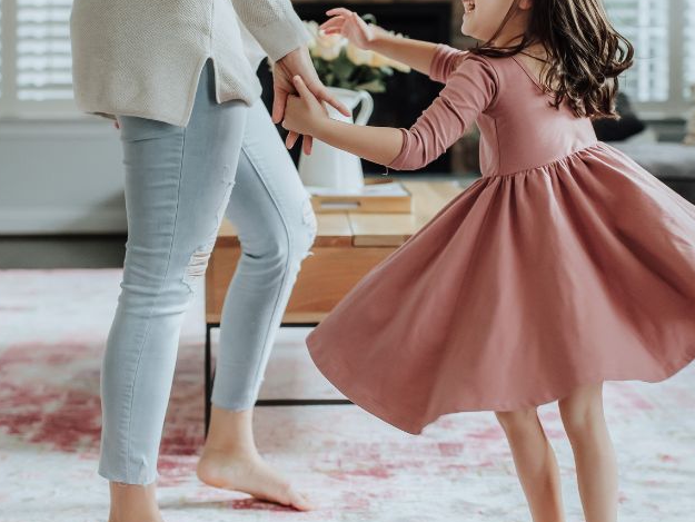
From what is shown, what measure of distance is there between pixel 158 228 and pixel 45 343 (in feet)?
6.22

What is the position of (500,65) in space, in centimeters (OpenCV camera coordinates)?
(19, -24, 155)

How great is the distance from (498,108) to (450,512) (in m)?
0.71

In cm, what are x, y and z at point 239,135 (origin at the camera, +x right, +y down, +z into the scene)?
(-14, -17, 168)

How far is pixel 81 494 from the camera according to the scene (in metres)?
2.11

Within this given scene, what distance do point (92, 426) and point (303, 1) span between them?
12.4 feet

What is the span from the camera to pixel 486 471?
218 centimetres

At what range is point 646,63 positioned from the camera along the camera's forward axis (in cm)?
607

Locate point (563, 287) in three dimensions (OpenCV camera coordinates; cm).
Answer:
(25, 3, 144)

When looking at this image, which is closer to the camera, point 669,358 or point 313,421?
point 669,358

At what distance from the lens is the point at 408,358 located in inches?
59.2

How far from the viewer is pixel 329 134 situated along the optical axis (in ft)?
4.67

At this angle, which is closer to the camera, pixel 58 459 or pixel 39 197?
pixel 58 459

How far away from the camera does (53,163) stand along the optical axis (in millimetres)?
6177

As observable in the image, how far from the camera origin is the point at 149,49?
1.58 metres

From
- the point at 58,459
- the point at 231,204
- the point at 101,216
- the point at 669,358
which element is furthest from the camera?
the point at 101,216

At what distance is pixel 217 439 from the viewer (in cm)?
201

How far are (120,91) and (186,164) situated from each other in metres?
0.12

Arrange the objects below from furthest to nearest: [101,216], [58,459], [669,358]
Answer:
[101,216], [58,459], [669,358]

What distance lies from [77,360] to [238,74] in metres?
1.73

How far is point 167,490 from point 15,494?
0.24 m

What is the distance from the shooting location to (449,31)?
5.97 metres

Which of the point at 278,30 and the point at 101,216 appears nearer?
the point at 278,30
